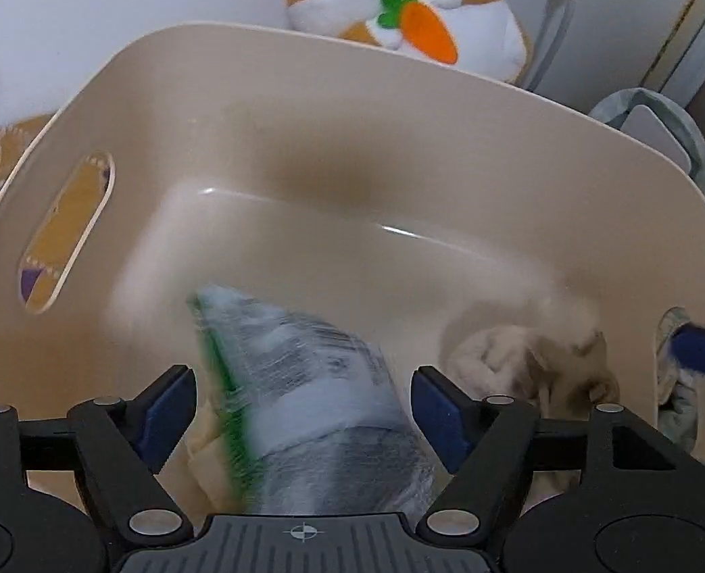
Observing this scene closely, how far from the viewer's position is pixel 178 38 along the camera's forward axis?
20.2 centimetres

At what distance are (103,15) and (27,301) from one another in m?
0.197

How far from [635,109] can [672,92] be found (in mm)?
321

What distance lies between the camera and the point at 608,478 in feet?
0.228

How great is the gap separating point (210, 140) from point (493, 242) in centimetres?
16.8

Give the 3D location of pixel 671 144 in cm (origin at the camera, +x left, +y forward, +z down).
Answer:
(-25.7, 33.5, -10.9)

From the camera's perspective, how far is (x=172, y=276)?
0.860ft

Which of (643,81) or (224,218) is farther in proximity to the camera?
(643,81)

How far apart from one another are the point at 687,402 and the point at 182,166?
414 mm

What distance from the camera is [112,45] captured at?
0.301 meters

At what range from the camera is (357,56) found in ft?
0.671

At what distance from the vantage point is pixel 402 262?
0.940ft

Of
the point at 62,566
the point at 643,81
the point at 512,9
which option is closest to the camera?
the point at 62,566

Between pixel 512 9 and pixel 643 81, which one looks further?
pixel 643 81

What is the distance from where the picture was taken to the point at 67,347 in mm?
215

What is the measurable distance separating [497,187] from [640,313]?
0.107 meters

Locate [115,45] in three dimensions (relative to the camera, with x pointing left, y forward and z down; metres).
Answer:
(0.166, 0.302, -0.171)

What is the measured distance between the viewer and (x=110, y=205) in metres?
0.234

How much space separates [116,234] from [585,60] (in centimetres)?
52.4

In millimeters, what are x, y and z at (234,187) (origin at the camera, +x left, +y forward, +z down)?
(67, 279, -56)

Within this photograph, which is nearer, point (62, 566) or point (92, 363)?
point (62, 566)

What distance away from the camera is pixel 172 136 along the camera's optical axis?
24.1 centimetres

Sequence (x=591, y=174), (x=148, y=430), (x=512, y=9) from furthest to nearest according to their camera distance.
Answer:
(x=512, y=9) > (x=591, y=174) > (x=148, y=430)
